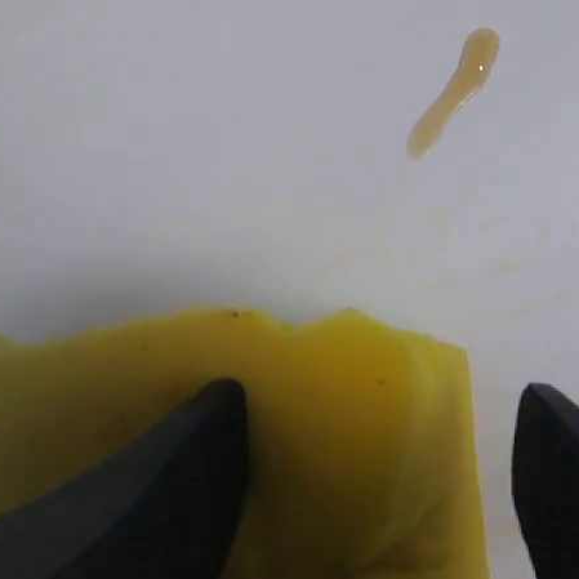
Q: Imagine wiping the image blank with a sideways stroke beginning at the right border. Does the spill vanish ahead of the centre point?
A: Yes
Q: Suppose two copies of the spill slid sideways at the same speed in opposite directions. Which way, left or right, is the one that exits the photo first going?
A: Right
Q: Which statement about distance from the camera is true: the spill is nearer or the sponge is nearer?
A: The sponge is nearer
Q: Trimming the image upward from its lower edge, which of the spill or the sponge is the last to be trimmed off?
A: The spill
